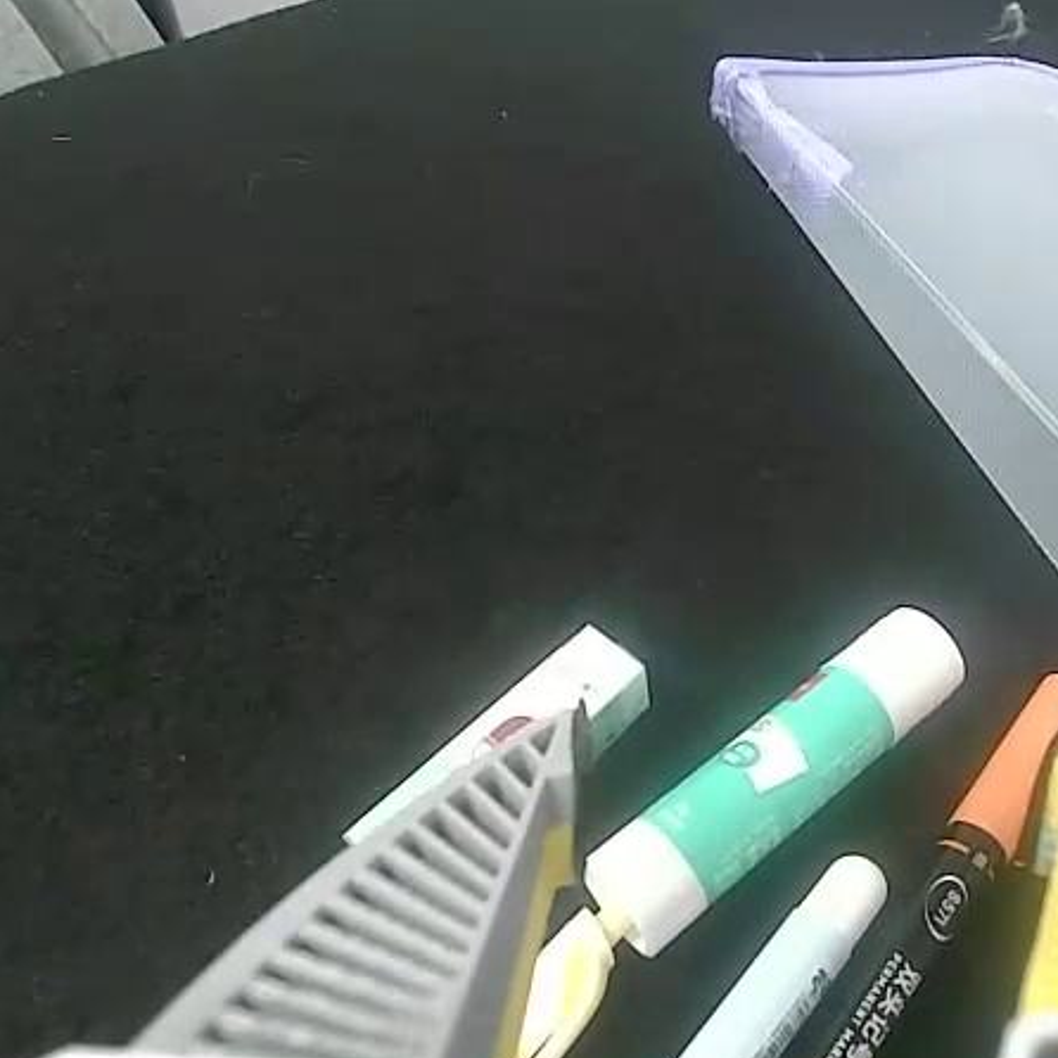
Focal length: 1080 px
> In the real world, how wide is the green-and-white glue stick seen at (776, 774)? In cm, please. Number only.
1.9
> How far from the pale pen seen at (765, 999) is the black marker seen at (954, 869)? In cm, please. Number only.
4.1
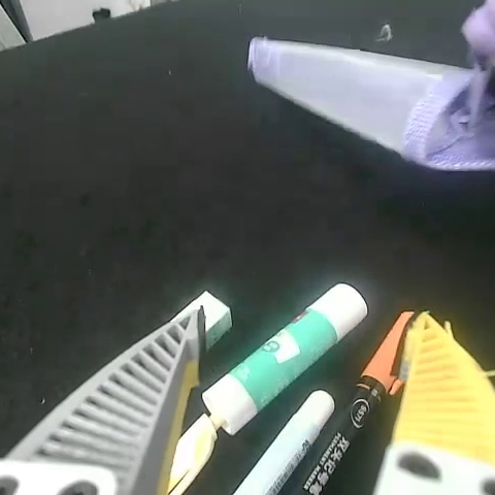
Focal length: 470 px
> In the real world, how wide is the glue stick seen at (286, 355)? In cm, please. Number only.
2.0
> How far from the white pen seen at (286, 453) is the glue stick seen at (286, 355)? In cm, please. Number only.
3.8
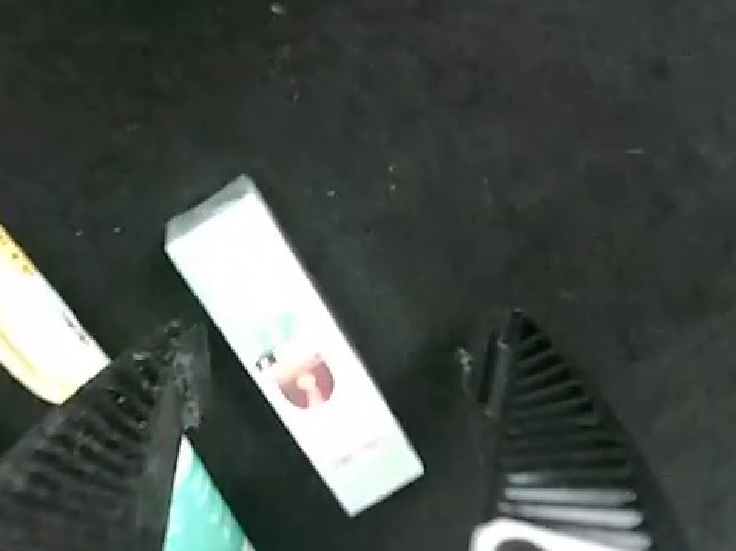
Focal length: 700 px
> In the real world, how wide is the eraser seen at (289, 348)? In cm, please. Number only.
1.8
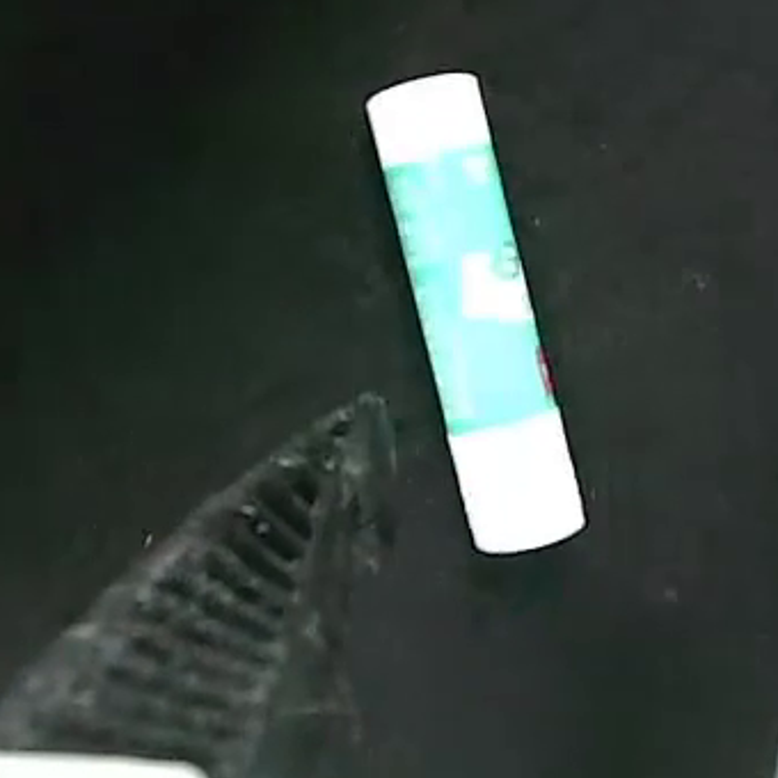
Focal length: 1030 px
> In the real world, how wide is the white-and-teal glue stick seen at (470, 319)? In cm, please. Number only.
2.1
